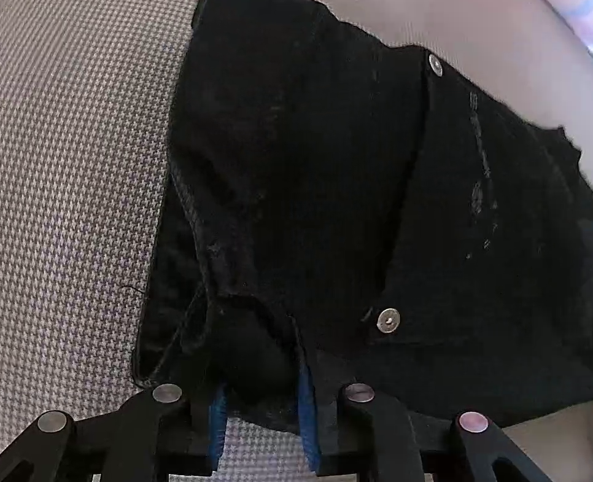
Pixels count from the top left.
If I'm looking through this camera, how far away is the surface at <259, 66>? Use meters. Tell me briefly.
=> Estimated at 0.118 m.
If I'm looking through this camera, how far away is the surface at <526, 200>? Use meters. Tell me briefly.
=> Estimated at 0.190 m.
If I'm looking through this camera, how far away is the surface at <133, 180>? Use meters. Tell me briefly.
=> Estimated at 0.132 m.
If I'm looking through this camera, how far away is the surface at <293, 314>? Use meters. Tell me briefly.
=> Estimated at 0.126 m.
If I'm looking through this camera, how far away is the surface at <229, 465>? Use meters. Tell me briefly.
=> Estimated at 0.130 m.
